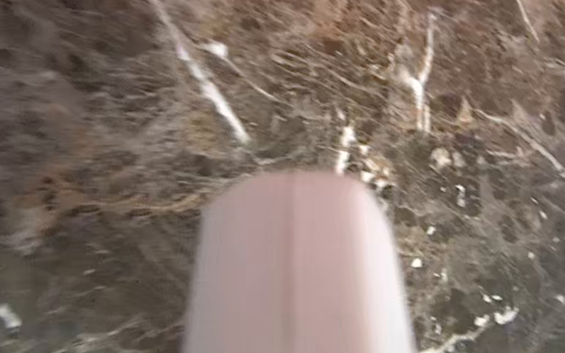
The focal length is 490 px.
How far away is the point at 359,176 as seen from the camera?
0.258 metres

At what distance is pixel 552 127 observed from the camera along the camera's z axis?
0.338 m

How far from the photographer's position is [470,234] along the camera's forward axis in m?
0.293

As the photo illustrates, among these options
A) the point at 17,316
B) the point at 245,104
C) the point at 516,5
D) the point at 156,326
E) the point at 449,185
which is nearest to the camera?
the point at 17,316

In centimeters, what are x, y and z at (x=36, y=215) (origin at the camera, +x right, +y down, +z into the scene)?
(-8.9, 1.2, 19.1)

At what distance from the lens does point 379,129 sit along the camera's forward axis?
0.870 feet

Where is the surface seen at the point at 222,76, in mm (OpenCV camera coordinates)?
(-27, -44, 226)

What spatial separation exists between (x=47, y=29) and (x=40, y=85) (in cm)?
2.1

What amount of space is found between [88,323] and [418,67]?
20.7cm

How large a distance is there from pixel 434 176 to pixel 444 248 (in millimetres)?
39

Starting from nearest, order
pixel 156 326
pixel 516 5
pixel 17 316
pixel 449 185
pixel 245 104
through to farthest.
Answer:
pixel 17 316
pixel 156 326
pixel 245 104
pixel 449 185
pixel 516 5

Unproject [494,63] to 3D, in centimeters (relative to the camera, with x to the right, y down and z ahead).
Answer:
(14.3, -7.2, 31.3)

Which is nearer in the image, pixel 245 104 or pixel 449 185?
pixel 245 104

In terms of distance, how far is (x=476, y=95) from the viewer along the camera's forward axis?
30.3 cm

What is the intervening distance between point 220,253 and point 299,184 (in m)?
0.015

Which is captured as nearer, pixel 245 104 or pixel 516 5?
pixel 245 104

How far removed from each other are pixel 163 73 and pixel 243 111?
0.128 ft

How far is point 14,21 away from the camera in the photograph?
190 millimetres

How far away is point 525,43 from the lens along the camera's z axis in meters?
0.330

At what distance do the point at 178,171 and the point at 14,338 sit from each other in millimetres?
79

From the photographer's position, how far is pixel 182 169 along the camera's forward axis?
0.709 ft

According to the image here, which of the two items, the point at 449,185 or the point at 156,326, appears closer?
the point at 156,326

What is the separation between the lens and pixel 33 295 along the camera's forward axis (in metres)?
0.190
